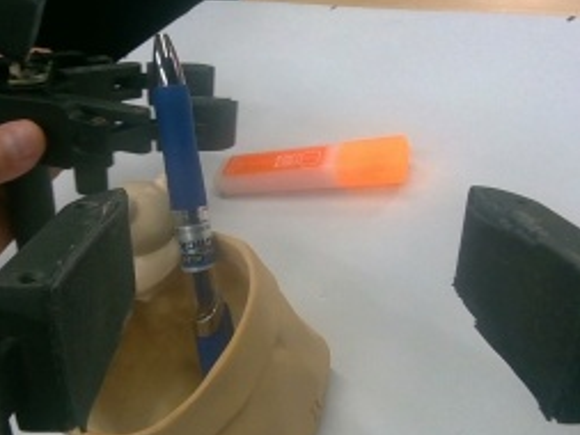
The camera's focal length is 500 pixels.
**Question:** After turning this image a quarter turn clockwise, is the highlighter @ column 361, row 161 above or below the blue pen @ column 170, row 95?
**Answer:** Below

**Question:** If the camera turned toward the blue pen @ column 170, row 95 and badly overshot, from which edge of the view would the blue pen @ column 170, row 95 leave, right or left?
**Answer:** Right

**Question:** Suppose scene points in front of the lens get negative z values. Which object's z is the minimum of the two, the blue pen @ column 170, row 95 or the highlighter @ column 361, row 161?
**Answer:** The highlighter

